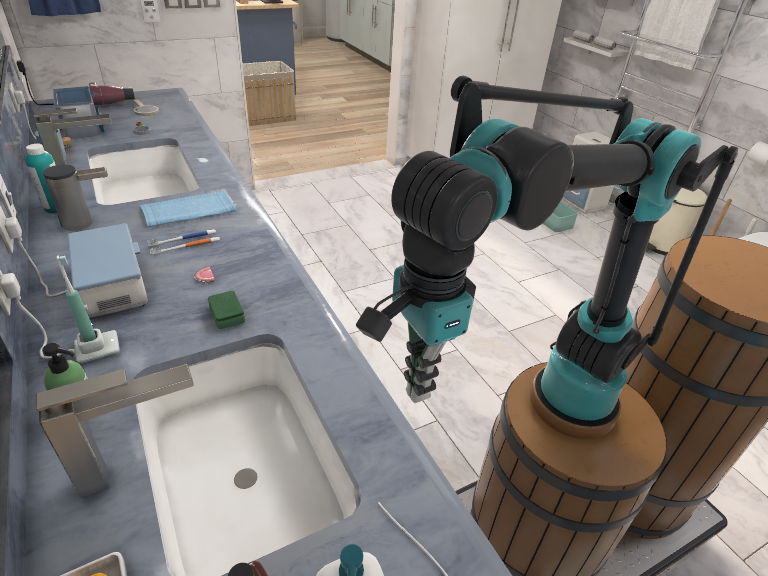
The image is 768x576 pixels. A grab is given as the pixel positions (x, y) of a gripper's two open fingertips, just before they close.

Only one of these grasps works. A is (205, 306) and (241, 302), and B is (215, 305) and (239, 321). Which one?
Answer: A

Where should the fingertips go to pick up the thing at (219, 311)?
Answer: [[208, 318], [245, 308]]

